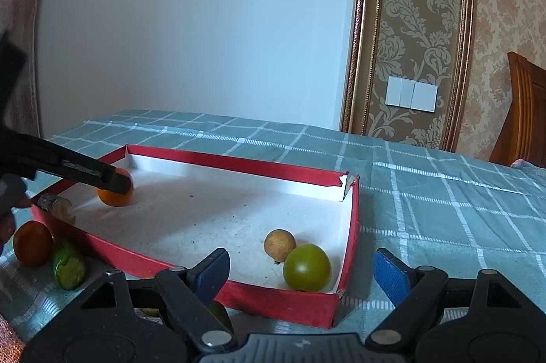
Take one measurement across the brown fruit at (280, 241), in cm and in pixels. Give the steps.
Actual span: about 2.5 cm
Edge pixels: (268, 255), (290, 232)
Span in the image = sqrt((290 - 268)^2 + (255 - 232)^2) = 32 px
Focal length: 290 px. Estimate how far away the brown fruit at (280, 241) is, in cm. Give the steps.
Distance = focal length * actual span / span in the image = 290 * 2.5 / 32 = 22.7 cm
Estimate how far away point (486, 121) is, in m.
0.904
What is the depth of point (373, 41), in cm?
73.1
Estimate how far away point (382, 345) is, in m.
0.053
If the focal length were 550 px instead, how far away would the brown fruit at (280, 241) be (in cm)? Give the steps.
Distance = focal length * actual span / span in the image = 550 * 2.5 / 32 = 43.0 cm
